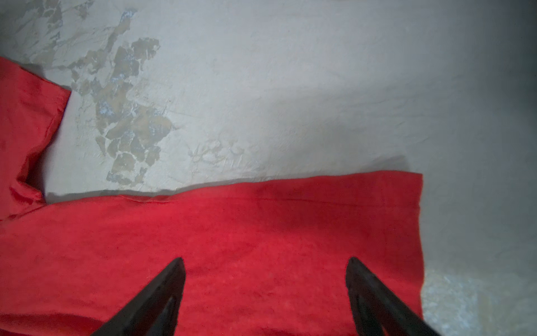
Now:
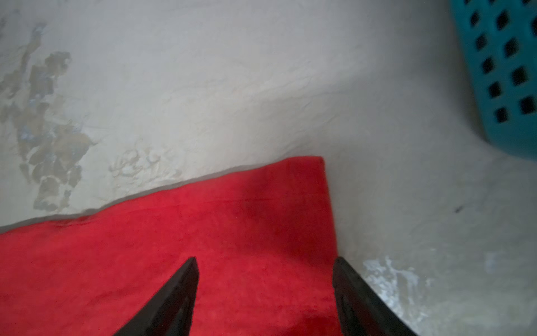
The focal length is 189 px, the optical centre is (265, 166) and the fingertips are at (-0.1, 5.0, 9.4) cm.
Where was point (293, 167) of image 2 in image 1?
[386, 179]
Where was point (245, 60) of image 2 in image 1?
[340, 73]
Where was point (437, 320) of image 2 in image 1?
out of view
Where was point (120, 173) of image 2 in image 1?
[200, 159]
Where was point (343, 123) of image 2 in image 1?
[437, 145]
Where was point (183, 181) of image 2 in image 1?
[266, 176]
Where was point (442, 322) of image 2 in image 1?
out of view
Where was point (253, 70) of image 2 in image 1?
[348, 83]
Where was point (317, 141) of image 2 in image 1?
[409, 158]
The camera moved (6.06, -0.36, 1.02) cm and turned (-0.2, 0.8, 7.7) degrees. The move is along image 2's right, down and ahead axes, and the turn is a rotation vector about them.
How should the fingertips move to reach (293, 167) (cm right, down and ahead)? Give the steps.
Same point in image 1: (386, 179)
Lens distortion: small
Corrected for the turn = (386, 179) rotated by (0.2, -0.8, -7.7) degrees = (383, 162)
Shift in x = 383 − 293 = 90 px
Pixels from centre = 383 − 265 = 118 px
Depth = (focal length × move right − pixels from centre × move ahead) / shift = (189 × 6.06 − 118 × 1.02) / 90 = (1145.34 − 120.36) / 90 = 1024.98 / 90 = 11.4 cm
Right of the camera = (x − centre x) × depth / focal length = (293 − 265) × 11.4 / 189 = 1.7 cm
Down from the camera = (y − centre y) × depth / focal length = (167 − 166) × 11.4 / 189 = 0.1 cm
Offset = (right, down, depth) − fingertips = (1.7, 0.1, 11.4) − (-0.1, 5.0, 9.4) = (1.8, -4.9, 2.0) cm
Between the fingers? no
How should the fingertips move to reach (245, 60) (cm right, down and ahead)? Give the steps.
Same point in image 1: (340, 73)
Lens distortion: small
Corrected for the turn = (340, 73) rotated by (0.2, -0.8, -7.7) degrees = (324, 64)
Shift in x = 324 − 245 = 79 px
Pixels from centre = 324 − 265 = 59 px
Depth = (focal length × move right − pixels from centre × move ahead) / shift = (189 × 6.06 − 59 × 1.02) / 79 = (1145.34 − 60.18) / 79 = 1085.16 / 79 = 13.7 cm
Right of the camera ≈ -1.5 cm
Down from the camera ≈ -7.1 cm
Offset = (right, down, depth) − fingertips = (-1.5, -7.1, 13.7) − (-0.1, 5.0, 9.4) = (-1.4, -12.1, 4.3) cm
Between the fingers? no
